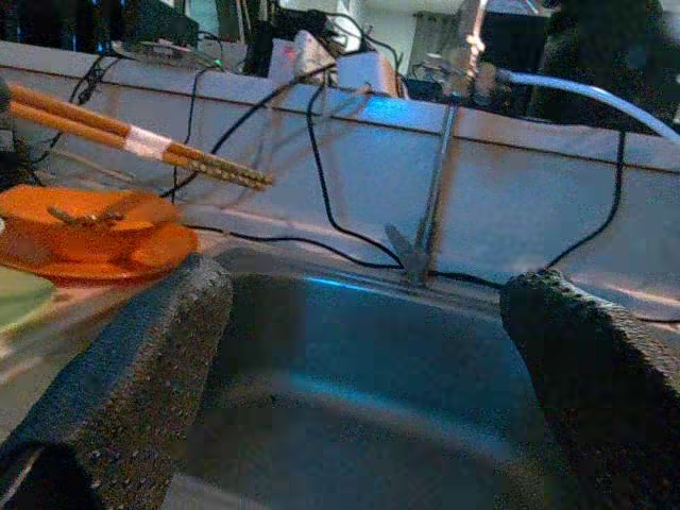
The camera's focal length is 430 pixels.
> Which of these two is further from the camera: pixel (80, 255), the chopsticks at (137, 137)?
pixel (80, 255)
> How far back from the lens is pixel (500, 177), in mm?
539
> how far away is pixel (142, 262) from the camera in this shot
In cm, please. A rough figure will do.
47
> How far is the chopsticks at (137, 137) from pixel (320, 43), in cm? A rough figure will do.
40
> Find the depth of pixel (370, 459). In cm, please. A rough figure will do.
49
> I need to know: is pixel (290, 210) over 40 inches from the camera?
Nope
